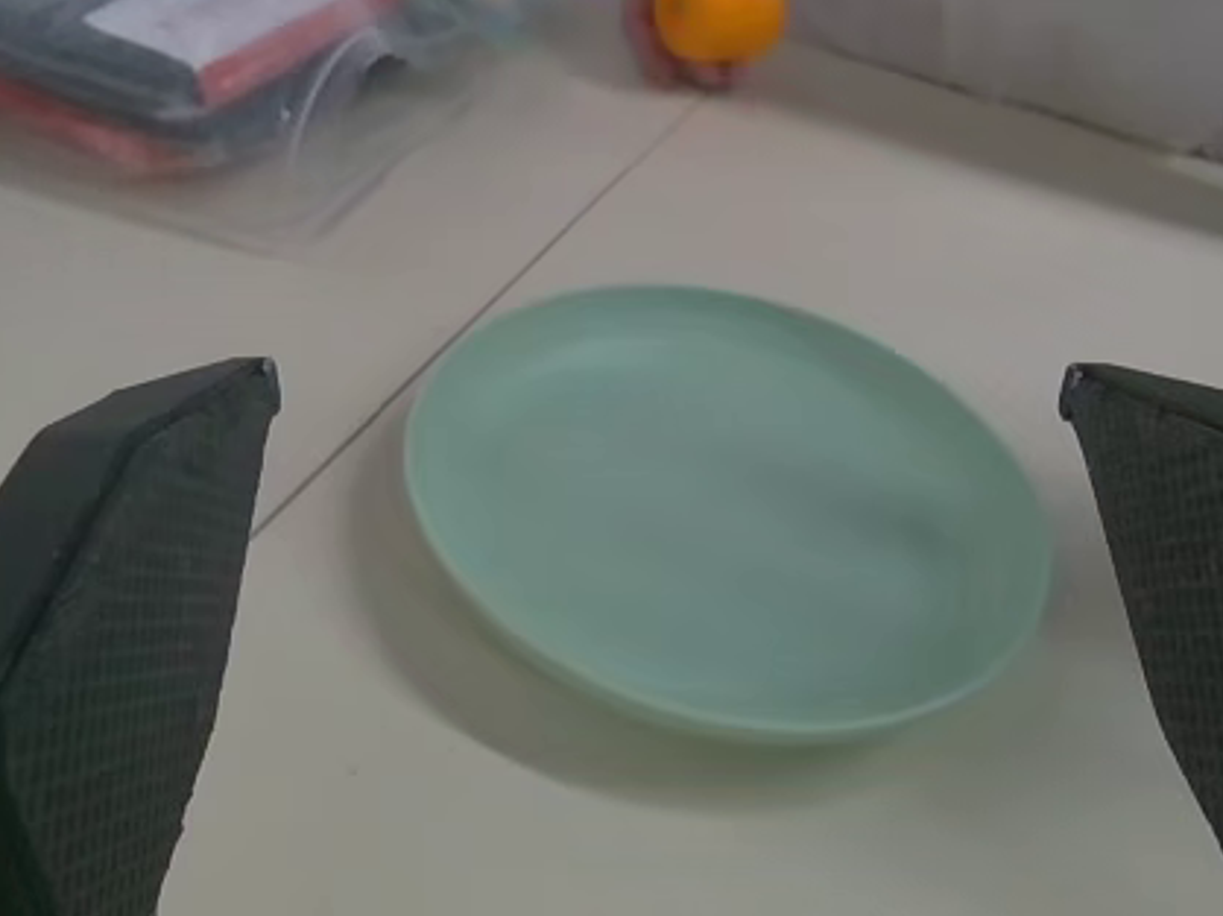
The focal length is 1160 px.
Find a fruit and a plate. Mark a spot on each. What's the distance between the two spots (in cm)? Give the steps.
Fruit: at (715, 13), depth ≈ 64.8 cm
Plate: at (715, 504), depth ≈ 36.4 cm
Difference in the image plane ≈ 23.2 cm
Depth difference = 64.8 - 36.4 = 28.4 cm
Total distance = sqrt(difference in the image plane^2 + depth difference^2) = sqrt(23.2^2 + 28.4^2) = 36.7 cm
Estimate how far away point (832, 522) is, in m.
0.364
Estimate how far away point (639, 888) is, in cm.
25.9
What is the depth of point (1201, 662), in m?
0.083
